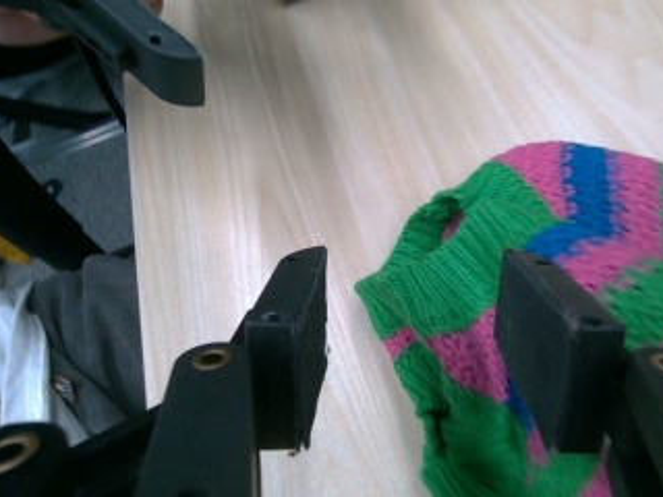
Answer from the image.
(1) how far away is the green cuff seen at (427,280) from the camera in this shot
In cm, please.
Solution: Maybe 12.6 cm.
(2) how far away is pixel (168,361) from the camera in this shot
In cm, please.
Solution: Maybe 19.7 cm.
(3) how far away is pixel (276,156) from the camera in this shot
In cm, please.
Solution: Maybe 22.7 cm.
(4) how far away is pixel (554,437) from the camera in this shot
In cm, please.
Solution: Maybe 7.0 cm.
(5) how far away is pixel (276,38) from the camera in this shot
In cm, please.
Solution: Maybe 26.4 cm.
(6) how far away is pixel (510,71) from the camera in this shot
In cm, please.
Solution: Maybe 20.8 cm.
